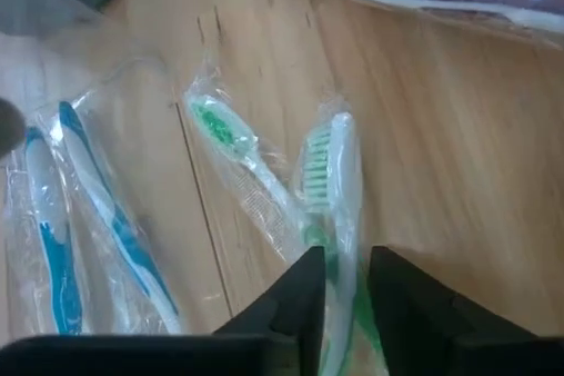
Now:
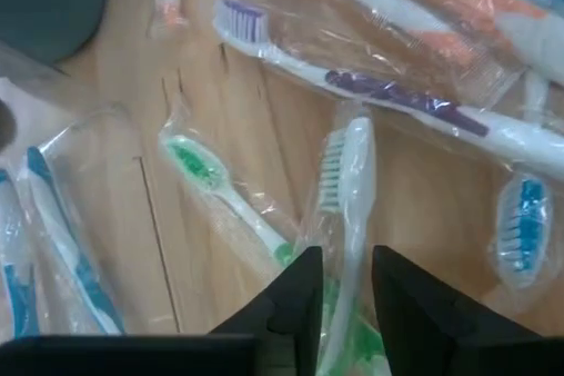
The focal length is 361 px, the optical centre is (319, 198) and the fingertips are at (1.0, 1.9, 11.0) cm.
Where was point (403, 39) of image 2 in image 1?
out of view
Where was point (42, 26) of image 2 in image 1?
out of view
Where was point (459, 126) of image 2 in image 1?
out of view
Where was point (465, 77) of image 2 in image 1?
out of view
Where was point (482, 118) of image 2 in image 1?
out of view
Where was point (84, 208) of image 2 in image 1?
[119, 161]
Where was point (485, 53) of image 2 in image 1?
out of view
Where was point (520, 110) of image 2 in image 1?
out of view
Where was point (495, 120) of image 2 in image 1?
out of view
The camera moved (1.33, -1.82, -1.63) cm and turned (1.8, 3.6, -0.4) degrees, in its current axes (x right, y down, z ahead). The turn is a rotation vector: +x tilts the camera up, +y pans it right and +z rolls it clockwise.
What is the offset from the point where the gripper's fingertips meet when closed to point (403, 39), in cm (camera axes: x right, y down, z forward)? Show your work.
In image 1: out of view, so can't triangulate
Depth: about 12.1 cm
Right of the camera = (x - centre x) * depth / focal length = (403 - 319) * 12.1 / 361 = 2.8 cm
Down from the camera = (y - centre y) * depth / focal length = (39 - 198) * 12.1 / 361 = -5.3 cm
Offset = (right, down, depth) - fingertips = (2.8, -5.3, 12.1) - (1.0, 1.9, 11.0) = (1.8, -7.2, 1.1) cm
Between the fingers? no
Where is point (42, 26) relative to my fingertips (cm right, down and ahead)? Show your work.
In image 1: out of view, so can't triangulate
Depth: about 18.1 cm
Right of the camera: about -14.1 cm
Down from the camera: about -8.7 cm
Offset = (right, down, depth) - fingertips = (-14.1, -8.7, 18.1) - (1.0, 1.9, 11.0) = (-15.1, -10.6, 7.1) cm
Between the fingers? no
